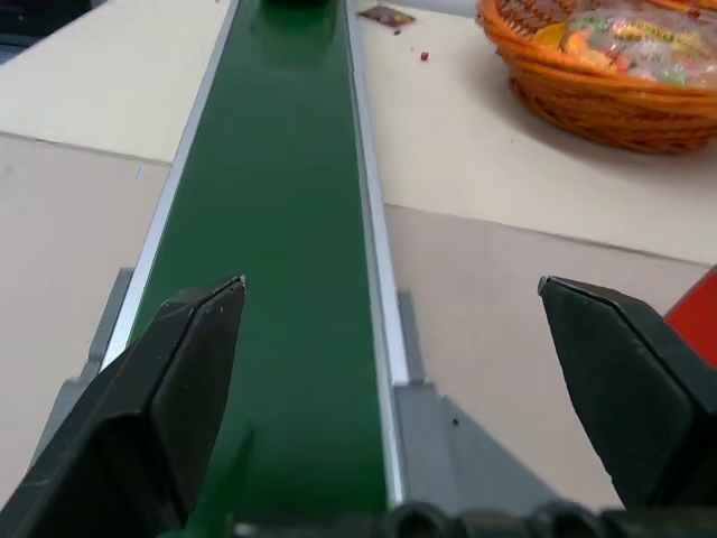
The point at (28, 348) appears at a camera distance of 0.196 meters.
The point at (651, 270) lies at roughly 0.268 meters from the camera.
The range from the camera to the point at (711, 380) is 0.062 meters.
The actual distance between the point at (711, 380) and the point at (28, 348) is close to 0.241 meters.
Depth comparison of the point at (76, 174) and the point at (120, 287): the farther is the point at (76, 174).
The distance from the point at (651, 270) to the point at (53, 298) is 0.335 meters.
